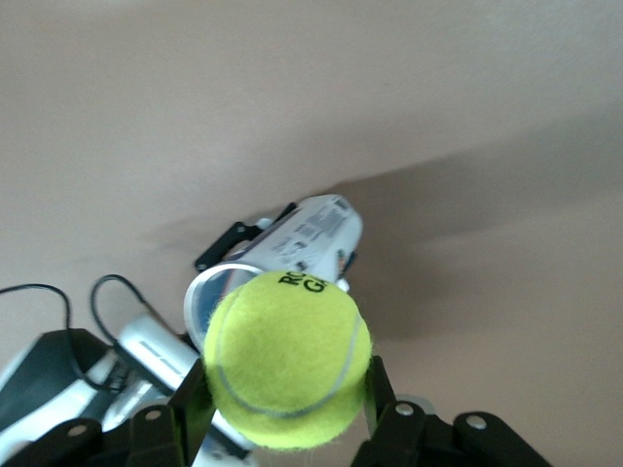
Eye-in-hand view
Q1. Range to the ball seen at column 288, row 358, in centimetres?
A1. Around 12.0 cm.

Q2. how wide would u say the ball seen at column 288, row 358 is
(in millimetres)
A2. Around 57 mm across.

